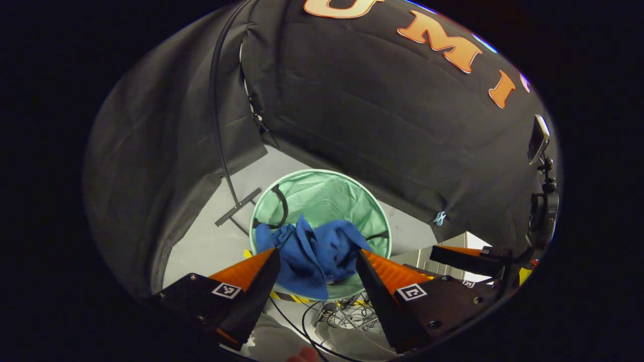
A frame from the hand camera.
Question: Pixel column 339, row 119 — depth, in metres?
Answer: Maybe 0.740m.

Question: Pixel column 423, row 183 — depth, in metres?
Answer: Maybe 0.866m.

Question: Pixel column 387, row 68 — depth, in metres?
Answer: Maybe 0.434m.

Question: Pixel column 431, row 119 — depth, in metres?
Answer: Maybe 0.553m.

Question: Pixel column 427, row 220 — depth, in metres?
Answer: Maybe 1.108m.

